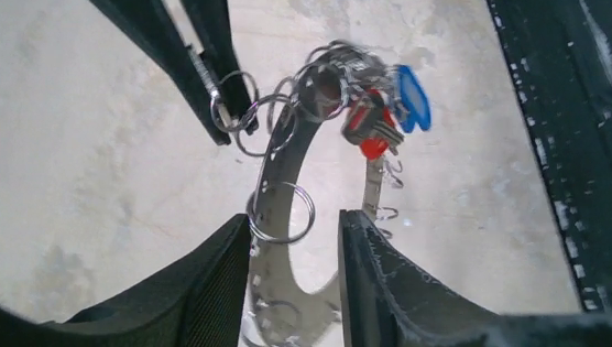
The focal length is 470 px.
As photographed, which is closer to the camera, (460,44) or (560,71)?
(560,71)

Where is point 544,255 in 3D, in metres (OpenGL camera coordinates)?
(0.156, -0.053, -0.306)

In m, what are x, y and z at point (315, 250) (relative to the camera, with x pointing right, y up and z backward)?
(0.008, -0.058, -0.367)

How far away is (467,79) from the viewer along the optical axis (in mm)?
362

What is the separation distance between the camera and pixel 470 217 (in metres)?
0.331

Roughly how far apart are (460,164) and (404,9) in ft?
0.497

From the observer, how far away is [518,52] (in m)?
0.350

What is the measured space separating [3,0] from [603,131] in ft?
2.422

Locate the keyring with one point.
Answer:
[312,213]

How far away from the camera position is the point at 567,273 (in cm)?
29.8

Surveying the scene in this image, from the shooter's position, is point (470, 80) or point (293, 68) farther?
point (293, 68)

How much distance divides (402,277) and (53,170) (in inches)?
19.64

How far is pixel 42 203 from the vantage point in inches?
19.46

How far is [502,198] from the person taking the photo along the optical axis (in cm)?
32.6

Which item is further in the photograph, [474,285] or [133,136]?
[133,136]

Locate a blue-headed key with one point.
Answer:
(410,98)

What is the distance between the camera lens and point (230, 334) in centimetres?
11.8

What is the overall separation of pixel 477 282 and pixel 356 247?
229mm

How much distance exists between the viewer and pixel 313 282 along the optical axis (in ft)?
1.181
